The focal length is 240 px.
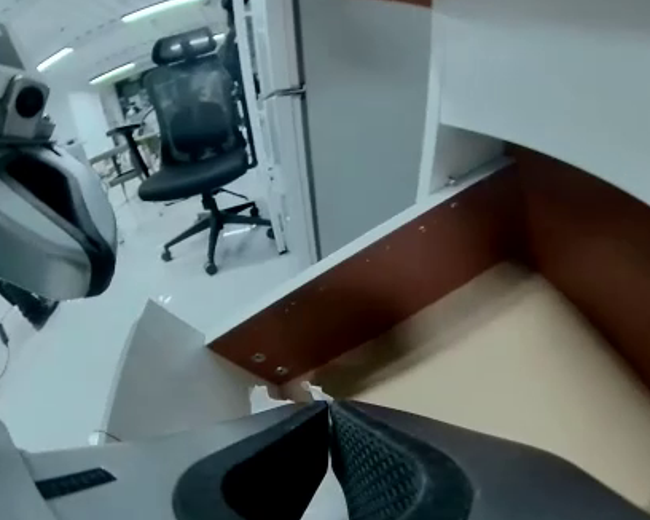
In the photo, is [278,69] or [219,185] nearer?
[278,69]

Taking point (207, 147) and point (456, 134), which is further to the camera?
point (207, 147)

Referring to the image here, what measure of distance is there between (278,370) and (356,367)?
7.1 centimetres

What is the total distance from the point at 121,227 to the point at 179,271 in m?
1.125

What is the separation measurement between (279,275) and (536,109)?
0.991 metres

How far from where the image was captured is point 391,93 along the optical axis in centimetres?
42.7

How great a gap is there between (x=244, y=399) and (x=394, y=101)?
21.63 inches

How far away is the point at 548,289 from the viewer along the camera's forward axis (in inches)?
5.63

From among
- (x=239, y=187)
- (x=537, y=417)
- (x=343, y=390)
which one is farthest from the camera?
(x=239, y=187)

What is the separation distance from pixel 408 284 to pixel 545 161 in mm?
126

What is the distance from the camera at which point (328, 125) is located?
0.439 meters

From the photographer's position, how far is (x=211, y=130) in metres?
1.141

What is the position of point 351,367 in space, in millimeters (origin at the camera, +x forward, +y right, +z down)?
(186, 21, 89)

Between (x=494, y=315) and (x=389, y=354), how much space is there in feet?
0.291

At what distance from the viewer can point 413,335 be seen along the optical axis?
0.585ft

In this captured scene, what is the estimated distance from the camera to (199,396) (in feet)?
0.466

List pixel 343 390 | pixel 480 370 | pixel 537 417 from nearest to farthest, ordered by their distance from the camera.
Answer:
pixel 537 417, pixel 480 370, pixel 343 390

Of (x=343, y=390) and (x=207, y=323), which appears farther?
(x=207, y=323)

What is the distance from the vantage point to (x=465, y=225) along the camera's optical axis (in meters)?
0.151

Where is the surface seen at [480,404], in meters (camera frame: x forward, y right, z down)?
(0.120, 0.100, 0.092)

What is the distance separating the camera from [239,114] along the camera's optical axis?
1.125m

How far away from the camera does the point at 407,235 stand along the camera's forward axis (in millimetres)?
148

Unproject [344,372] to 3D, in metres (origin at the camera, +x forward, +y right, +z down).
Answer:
(0.187, 0.016, 0.094)
